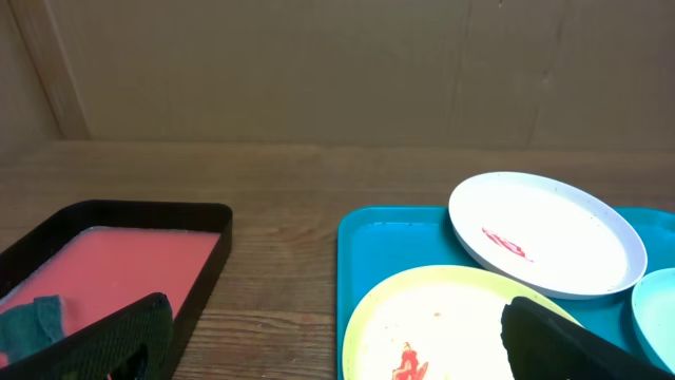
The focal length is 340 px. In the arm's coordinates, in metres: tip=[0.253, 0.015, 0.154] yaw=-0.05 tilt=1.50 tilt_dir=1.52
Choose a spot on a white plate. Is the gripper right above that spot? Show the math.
White plate: pixel (538, 230)
Spot straight below the gripper: below the picture
Gap right in the picture ≈ 0.225 m
Gap up in the picture ≈ 0.243 m
Picture right, in the arm's axes = (cos(yaw), sin(yaw)) = (cos(-0.05), sin(-0.05)) = (0.999, -0.050)
Picture up, in the arm's axes = (-sin(yaw), cos(yaw)) = (0.050, 0.999)
Move = gap right × picture right + gap up × picture up = 0.225 × (0.999, -0.050) + 0.243 × (0.050, 0.999) = (0.237, 0.232) m
New position = tip + move = (0.253, 0.015) + (0.237, 0.232) = (0.490, 0.247) m
Length of the move = √(0.237² + 0.232²) = 0.332 m
Lined up (within 0.02 m)? 0.332 ≥ 0.02, so no
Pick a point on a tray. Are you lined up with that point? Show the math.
Tray: pixel (397, 238)
Spot straight below the gripper: below the picture
Gap right in the picture ≈ 0.068 m
Gap up in the picture ≈ 0.240 m
Picture right, in the arm's axes = (cos(yaw), sin(yaw)) = (cos(-0.05), sin(-0.05)) = (0.999, -0.050)
Picture up, in the arm's axes = (-sin(yaw), cos(yaw)) = (0.050, 0.999)
Move = gap right × picture right + gap up × picture up = 0.068 × (0.999, -0.050) + 0.240 × (0.050, 0.999) = (0.080, 0.236) m
New position = tip + move = (0.253, 0.015) + (0.080, 0.236) = (0.333, 0.251) m
Length of the move = √(0.080² + 0.236²) = 0.249 m
Lined up (within 0.02 m)? 0.249 ≥ 0.02, so no
